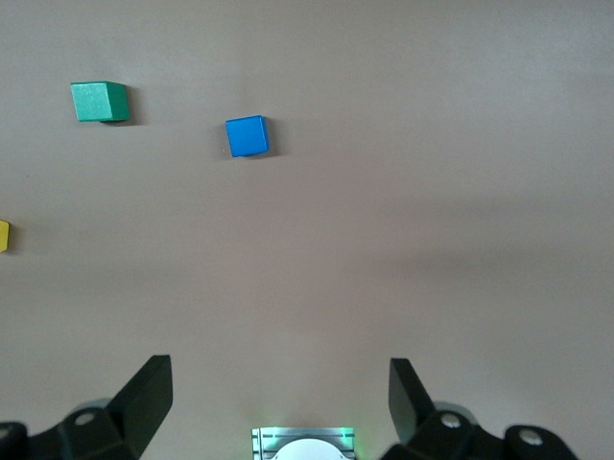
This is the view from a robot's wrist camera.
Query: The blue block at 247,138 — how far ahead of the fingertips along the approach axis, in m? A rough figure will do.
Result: 0.36 m.
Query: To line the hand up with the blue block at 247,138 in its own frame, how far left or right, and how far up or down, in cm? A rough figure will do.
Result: Left: 7 cm, then up: 15 cm.
